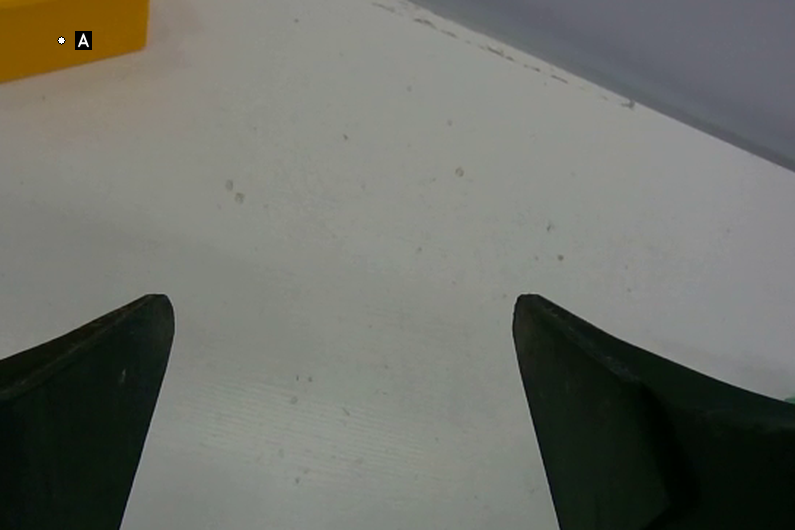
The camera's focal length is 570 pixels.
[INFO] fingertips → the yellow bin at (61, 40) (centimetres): 31.4
